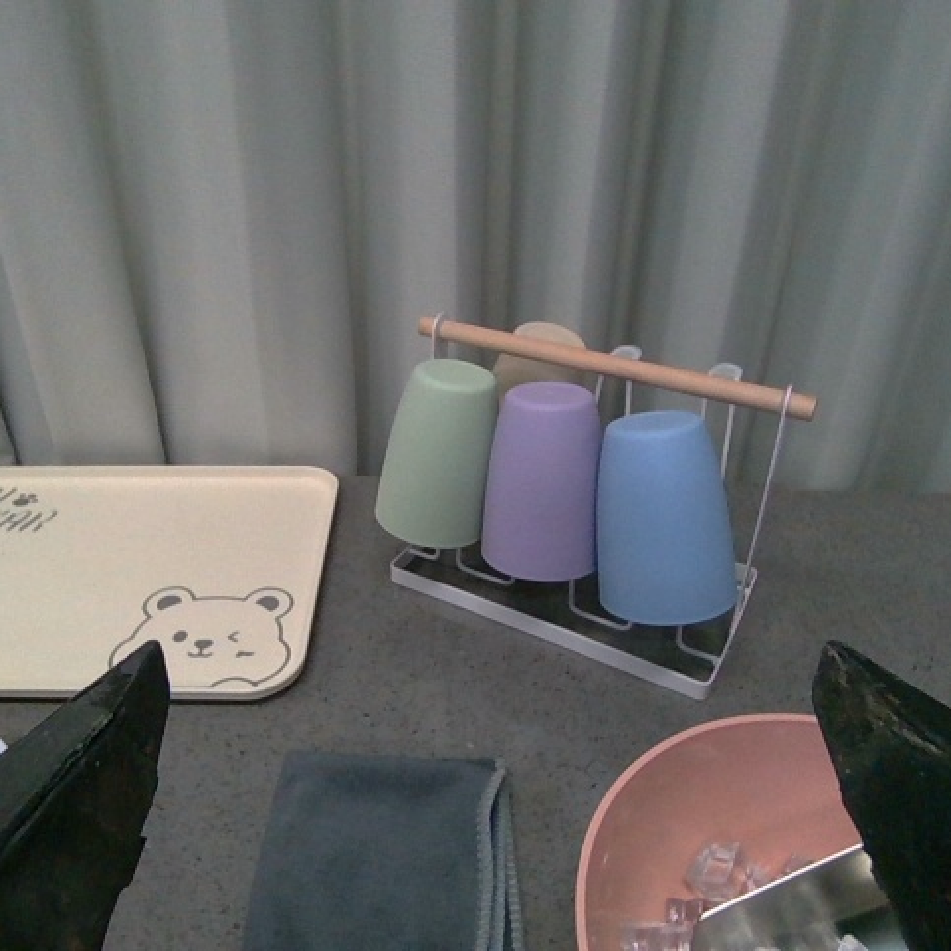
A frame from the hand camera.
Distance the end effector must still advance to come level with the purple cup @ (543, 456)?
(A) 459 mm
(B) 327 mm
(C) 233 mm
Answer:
B
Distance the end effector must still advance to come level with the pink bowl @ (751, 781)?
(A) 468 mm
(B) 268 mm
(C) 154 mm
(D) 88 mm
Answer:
C
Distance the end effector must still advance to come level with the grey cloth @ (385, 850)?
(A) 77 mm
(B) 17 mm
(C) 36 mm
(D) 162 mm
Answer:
D
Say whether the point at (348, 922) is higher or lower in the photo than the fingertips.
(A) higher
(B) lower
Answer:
B
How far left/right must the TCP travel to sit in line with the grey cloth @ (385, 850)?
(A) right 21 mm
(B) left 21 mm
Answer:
B
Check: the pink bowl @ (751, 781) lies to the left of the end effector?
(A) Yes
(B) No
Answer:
B
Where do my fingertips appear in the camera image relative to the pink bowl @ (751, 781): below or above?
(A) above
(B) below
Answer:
A
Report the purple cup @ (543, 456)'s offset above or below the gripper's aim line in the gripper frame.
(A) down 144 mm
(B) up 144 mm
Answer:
A
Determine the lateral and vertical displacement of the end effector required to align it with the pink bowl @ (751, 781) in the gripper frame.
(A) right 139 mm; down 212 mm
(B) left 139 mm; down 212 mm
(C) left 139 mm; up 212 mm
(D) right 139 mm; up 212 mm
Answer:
A
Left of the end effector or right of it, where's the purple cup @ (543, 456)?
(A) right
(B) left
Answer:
A
